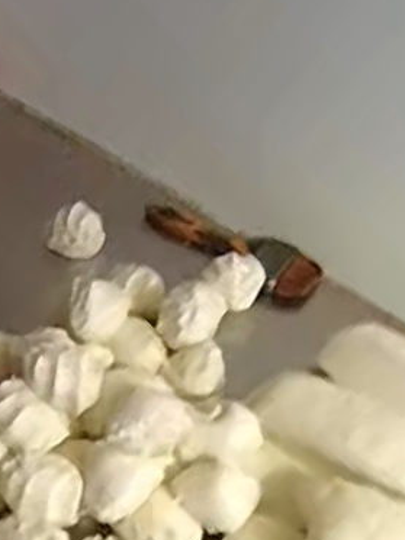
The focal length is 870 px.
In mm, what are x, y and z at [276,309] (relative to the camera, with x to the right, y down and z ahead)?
(77, 43, 947)

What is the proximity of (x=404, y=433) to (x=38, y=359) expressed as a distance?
286 millimetres

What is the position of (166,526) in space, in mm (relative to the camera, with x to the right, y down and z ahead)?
(-27, 194, 652)

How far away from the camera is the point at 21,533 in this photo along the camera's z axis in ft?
2.036

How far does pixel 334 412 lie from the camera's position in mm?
704

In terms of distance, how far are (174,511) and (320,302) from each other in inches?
14.03

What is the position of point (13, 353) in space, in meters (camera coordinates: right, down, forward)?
(-0.158, 0.070, 0.718)

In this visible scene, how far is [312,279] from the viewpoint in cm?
95.2

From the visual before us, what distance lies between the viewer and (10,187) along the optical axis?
47.27 inches

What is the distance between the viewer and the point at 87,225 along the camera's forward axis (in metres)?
0.898

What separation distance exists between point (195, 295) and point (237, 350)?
0.141m

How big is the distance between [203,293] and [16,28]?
491mm

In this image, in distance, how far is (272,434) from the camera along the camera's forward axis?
27.60 inches

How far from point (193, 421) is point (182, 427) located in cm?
3.3

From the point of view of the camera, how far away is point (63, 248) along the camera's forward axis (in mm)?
905

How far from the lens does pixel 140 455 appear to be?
2.167 feet

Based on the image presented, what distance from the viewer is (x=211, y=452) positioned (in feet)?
2.249
